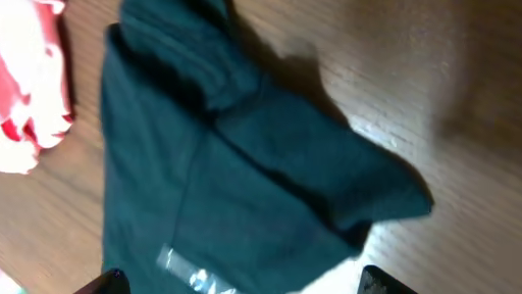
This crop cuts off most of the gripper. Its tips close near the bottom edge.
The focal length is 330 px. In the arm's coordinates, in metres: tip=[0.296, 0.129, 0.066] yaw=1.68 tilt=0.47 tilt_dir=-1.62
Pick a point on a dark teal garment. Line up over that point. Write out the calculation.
Dark teal garment: at (233, 178)
Where the gripper would land: (288, 209)
Offset right in the image ≈ -0.024 m
Offset up in the image ≈ 0.011 m
Image right, in the arm's axes = (cos(yaw), sin(yaw)) = (cos(1.68), sin(1.68)) = (-0.109, 0.994)
Image up, in the arm's axes = (-sin(yaw), cos(yaw)) = (-0.994, -0.109)
Move = offset right × image right + offset up × image up = -0.024 × (-0.109, 0.994) + 0.011 × (-0.994, -0.109) = (-0.008, -0.025) m
Goal = tip + move = (0.296, 0.129) + (-0.008, -0.025) = (0.288, 0.104) m
Distance to move = √((-0.008)² + (-0.025)²) = 0.026 m
Lined up before moving (within 0.02 m)? 0.026 ≥ 0.02, so no
